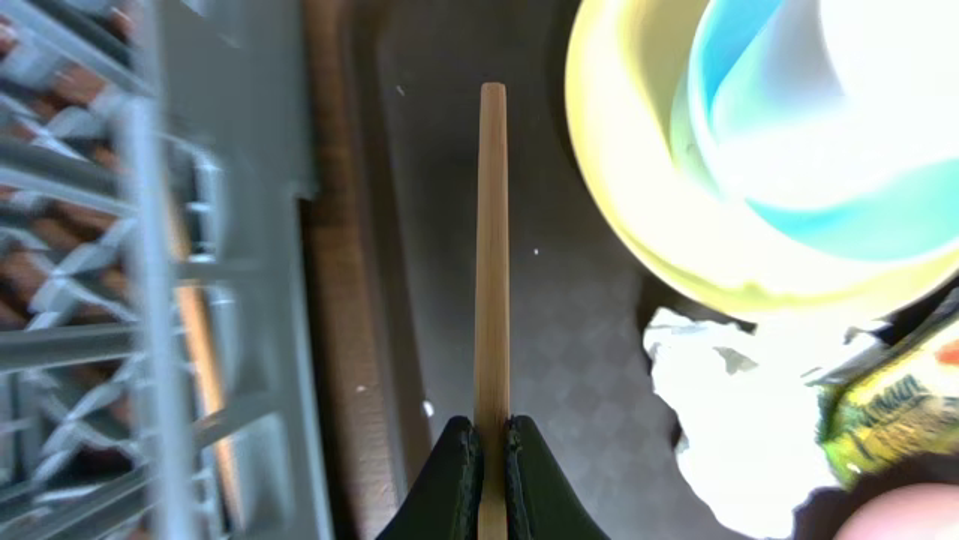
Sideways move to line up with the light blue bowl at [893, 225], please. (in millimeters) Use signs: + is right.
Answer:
145
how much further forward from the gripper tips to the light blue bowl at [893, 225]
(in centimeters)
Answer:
9
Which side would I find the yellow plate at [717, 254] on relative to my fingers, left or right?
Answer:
right
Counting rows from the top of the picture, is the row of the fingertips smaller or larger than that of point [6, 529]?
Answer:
smaller
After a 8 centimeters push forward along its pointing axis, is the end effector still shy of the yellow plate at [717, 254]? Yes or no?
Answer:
yes
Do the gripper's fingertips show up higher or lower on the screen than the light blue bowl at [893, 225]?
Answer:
lower
